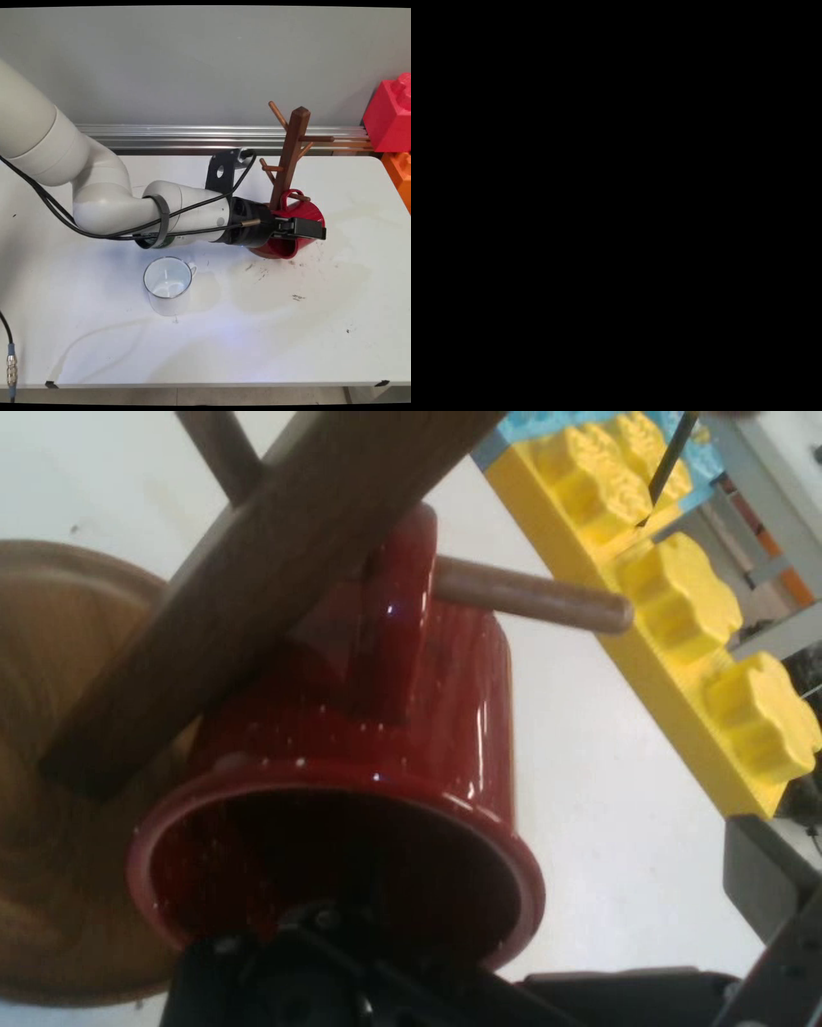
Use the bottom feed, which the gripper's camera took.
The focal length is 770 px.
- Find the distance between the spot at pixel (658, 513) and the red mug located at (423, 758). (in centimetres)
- Roughly 82.7 cm in a straight line.
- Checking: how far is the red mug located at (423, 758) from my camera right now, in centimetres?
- It's about 16.9 cm away.
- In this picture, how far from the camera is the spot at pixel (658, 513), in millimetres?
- Estimated at 906 mm.
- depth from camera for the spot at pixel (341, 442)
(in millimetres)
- Close to 135 mm.
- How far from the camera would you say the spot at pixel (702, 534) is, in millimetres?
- Depth: 2275 mm.
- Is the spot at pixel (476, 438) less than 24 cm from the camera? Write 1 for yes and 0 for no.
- 1
